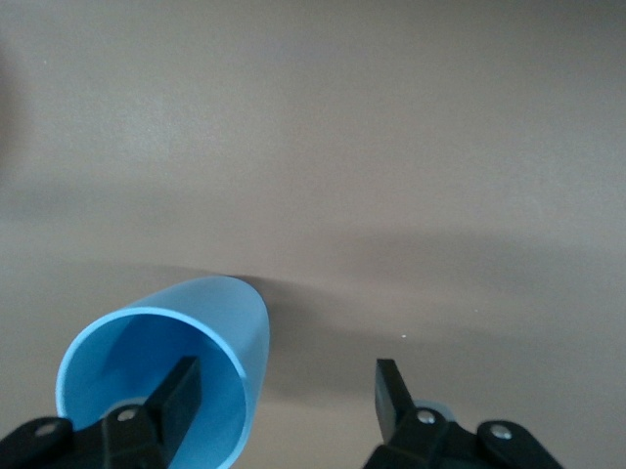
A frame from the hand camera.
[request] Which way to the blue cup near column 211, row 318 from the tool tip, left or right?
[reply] Looks like left.
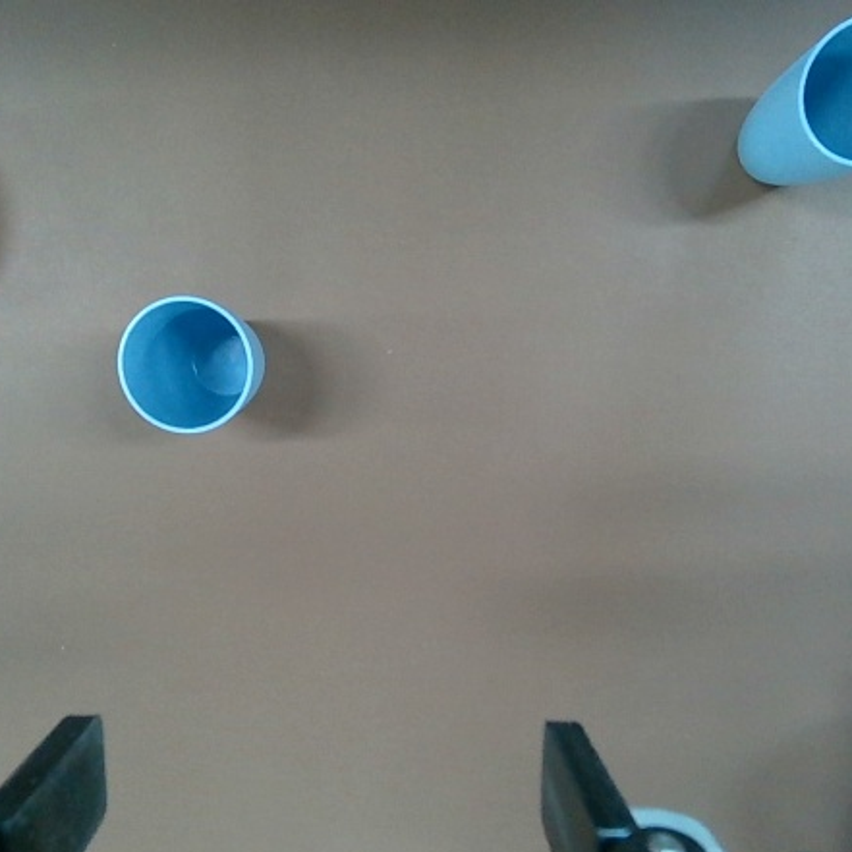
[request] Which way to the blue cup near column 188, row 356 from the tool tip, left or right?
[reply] Looks like left.
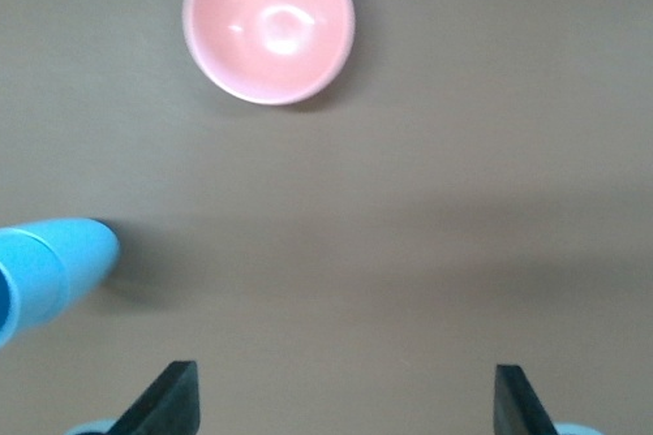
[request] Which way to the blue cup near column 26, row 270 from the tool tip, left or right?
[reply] Looks like left.
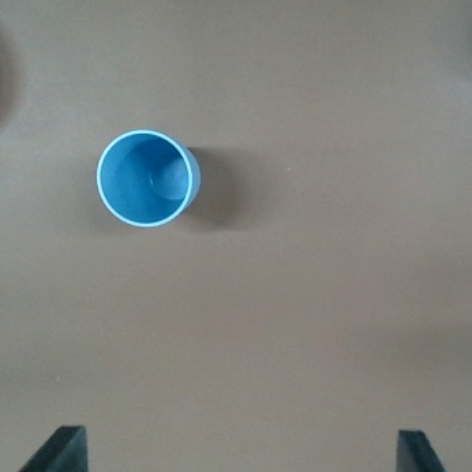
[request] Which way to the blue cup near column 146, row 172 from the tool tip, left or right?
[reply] Looks like left.
